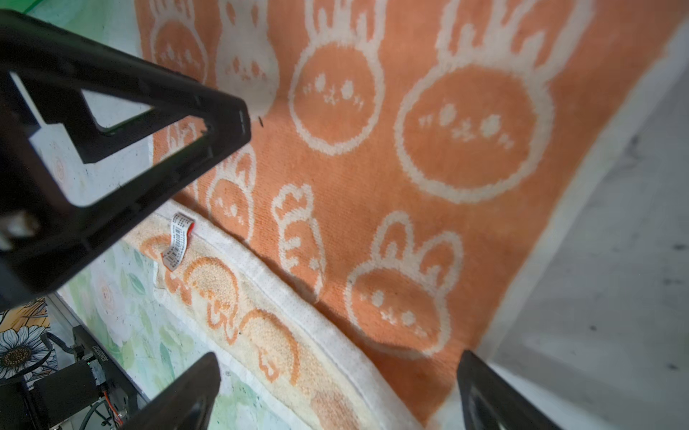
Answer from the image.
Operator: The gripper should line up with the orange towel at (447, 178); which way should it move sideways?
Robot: right
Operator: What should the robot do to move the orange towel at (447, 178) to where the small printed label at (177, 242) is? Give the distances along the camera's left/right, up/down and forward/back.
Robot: 15.9 cm left; 2.8 cm down; 8.3 cm forward
